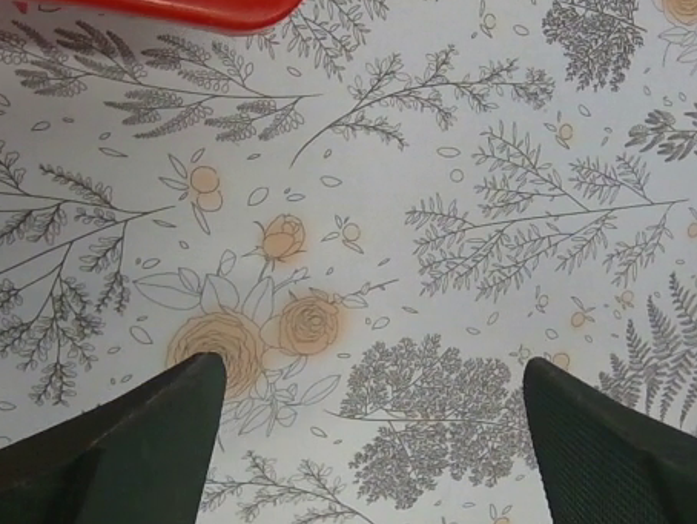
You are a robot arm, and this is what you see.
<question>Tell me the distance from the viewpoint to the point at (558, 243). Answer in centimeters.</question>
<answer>29.6 centimetres.</answer>
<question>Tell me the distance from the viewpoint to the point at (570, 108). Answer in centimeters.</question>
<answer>28.4 centimetres.</answer>
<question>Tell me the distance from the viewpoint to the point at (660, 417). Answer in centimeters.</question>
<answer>34.7 centimetres.</answer>
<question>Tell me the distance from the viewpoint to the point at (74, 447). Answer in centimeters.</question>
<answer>8.7 centimetres.</answer>
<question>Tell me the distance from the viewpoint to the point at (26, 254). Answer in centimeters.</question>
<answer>21.8 centimetres.</answer>
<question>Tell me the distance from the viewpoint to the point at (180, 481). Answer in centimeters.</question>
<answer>12.1 centimetres.</answer>
